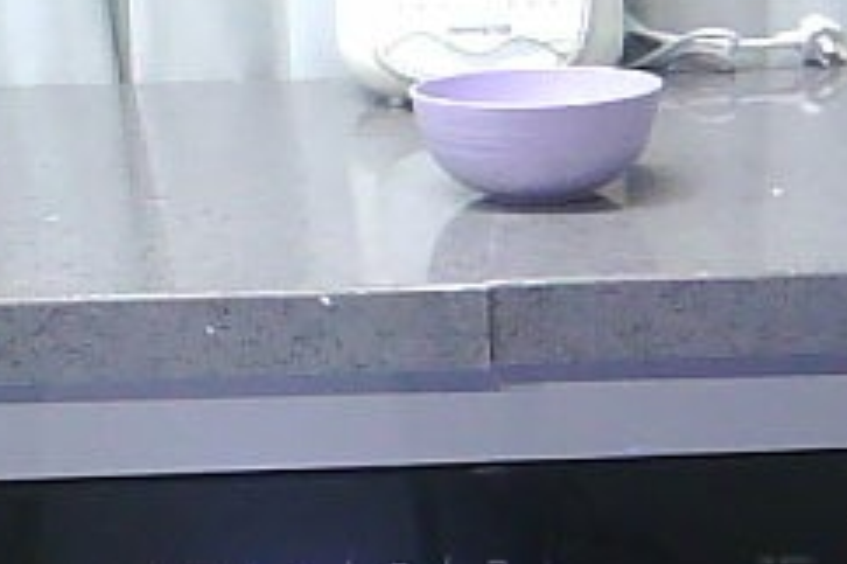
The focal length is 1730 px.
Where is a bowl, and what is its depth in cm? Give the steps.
Position in the image: (533, 131)
Edge pixels: (421, 134), (649, 134)
Apparent size = 649 − 421 = 228 px
Physical size ≈ 11.8 cm
Depth = focal length × physical size ÷ apparent size = 1730 × 11.8 ÷ 228 = 89.5 cm
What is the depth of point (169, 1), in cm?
134.7
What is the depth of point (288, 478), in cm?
81.7
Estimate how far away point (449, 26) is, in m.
1.17
